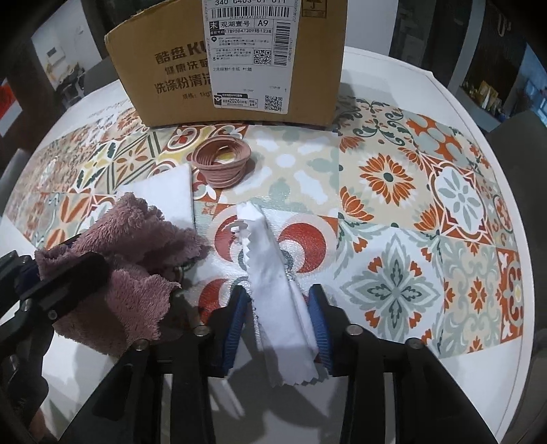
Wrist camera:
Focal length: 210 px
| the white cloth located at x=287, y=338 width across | 2.8 cm |
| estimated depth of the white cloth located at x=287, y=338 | 10.8 cm |
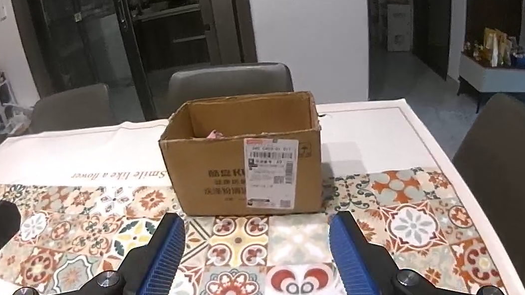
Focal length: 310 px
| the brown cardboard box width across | 22.8 cm |
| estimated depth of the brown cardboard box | 44.7 cm |
